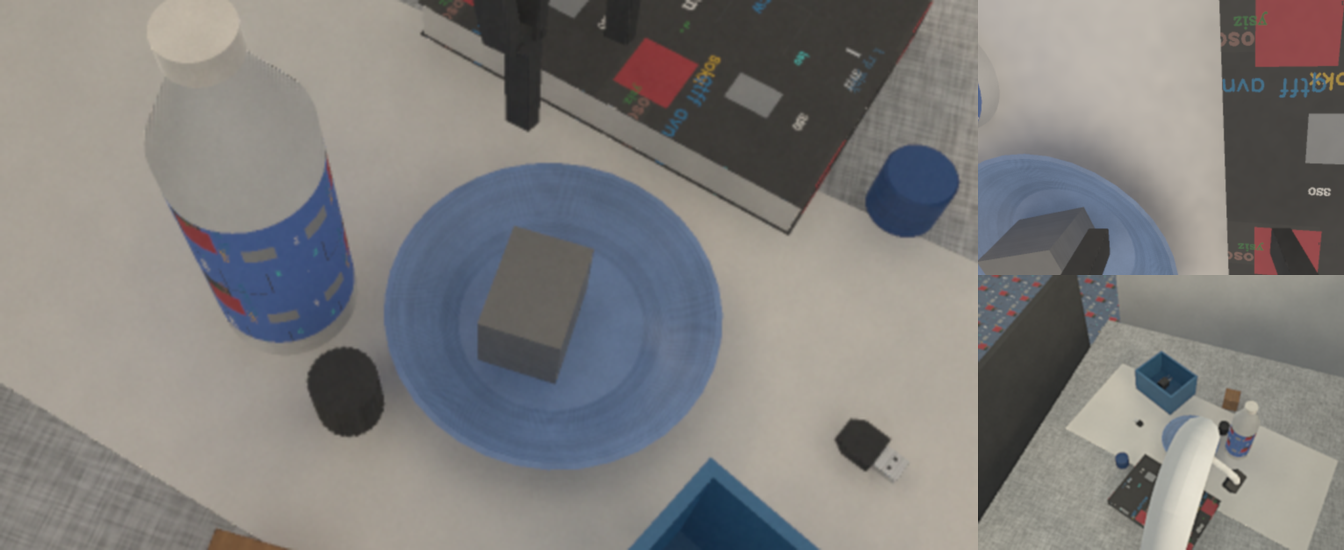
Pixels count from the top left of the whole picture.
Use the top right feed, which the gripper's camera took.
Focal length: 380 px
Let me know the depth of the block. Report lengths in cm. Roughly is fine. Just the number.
21
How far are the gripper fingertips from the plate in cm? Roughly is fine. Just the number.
11
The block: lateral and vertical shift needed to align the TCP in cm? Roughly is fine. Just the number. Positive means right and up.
[-9, -2]
